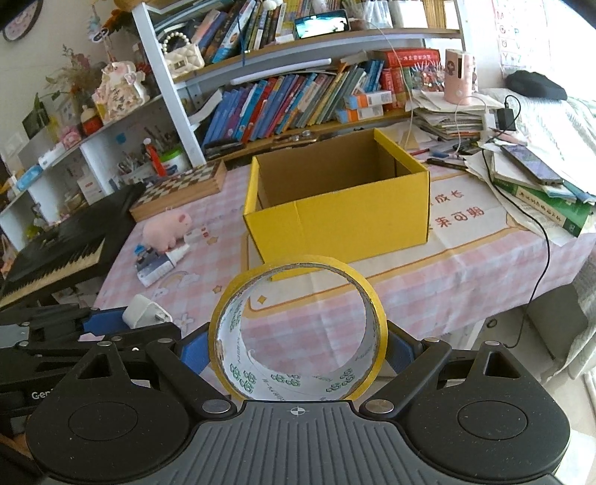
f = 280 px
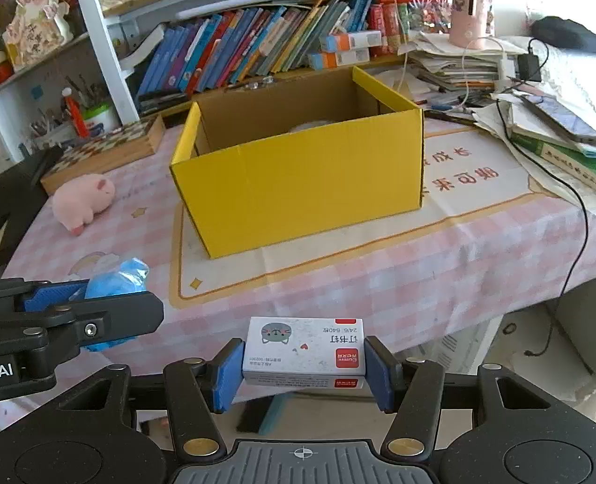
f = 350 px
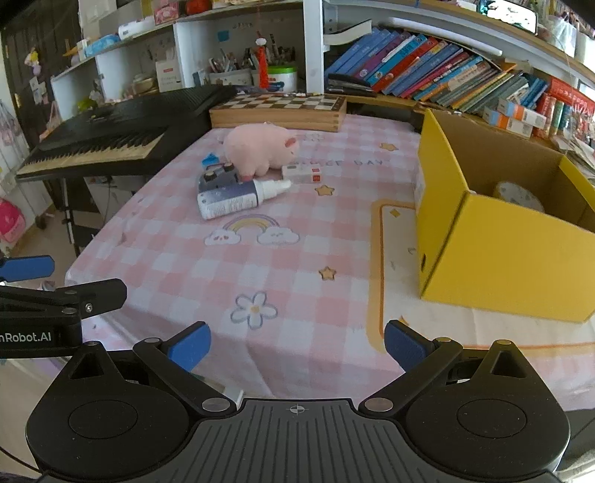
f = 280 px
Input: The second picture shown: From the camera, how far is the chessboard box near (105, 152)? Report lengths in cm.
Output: about 61.8cm
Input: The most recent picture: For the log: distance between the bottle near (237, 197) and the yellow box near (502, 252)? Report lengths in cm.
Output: about 27.3cm
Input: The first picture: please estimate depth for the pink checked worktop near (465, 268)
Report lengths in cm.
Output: about 33.1cm
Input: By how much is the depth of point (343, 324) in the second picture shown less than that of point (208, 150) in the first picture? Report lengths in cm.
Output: 65.3cm
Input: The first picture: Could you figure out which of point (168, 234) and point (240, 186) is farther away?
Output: point (240, 186)
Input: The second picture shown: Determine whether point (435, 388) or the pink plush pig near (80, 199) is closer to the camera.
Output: point (435, 388)
